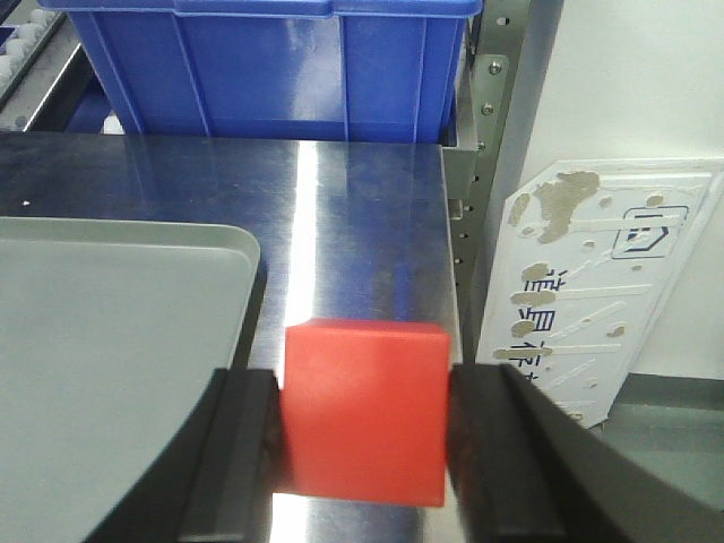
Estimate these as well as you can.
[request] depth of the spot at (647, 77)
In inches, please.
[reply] Maybe 28.5 inches.
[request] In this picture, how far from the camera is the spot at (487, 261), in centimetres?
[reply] About 92.3 centimetres.
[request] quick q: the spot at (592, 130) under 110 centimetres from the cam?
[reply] yep
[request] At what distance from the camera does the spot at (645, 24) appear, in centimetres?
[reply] 68.3 centimetres from the camera.
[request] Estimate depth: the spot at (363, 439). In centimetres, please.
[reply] About 10.8 centimetres.
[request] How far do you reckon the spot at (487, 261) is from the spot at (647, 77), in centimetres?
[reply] Roughly 35.0 centimetres.
